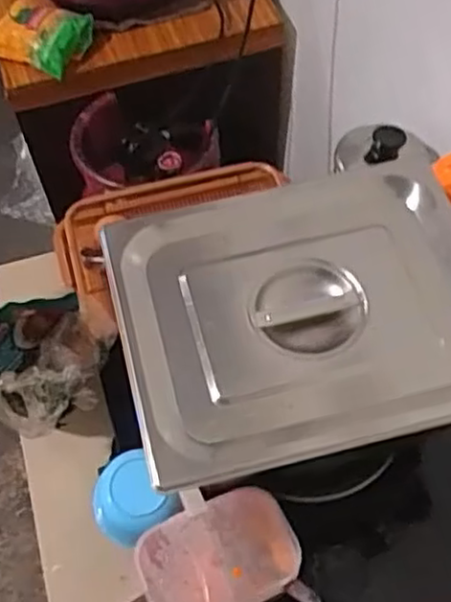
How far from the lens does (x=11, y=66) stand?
1.24 m

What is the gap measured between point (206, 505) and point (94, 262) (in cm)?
40.8

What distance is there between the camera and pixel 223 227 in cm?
65.5

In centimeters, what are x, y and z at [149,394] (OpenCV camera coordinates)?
(-6.3, 7.8, 56.8)

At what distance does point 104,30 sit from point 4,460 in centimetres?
86.7

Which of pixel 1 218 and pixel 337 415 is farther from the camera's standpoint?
pixel 1 218

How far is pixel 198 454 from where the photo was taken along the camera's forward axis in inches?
21.18

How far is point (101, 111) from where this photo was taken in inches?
46.86

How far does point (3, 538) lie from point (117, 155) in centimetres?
77.7

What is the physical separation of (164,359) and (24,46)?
2.756ft

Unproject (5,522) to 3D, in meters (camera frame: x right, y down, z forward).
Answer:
(-0.443, 0.447, 1.366)

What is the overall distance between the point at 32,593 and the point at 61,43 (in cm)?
100.3

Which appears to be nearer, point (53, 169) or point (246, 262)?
point (246, 262)

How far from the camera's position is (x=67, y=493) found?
2.797 feet

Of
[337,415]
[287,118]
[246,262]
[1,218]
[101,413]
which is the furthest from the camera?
[1,218]

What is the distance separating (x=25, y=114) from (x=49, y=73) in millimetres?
103

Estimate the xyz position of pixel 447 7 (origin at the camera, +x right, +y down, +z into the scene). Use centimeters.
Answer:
(31.6, -41.5, 100.7)

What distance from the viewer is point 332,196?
2.220 feet

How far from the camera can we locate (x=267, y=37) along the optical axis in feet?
4.23

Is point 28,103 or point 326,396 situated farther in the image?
point 28,103

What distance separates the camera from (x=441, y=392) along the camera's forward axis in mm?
565

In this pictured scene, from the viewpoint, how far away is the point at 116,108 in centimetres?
118.5

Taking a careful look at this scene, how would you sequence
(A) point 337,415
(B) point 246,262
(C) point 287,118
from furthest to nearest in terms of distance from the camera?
1. (C) point 287,118
2. (B) point 246,262
3. (A) point 337,415
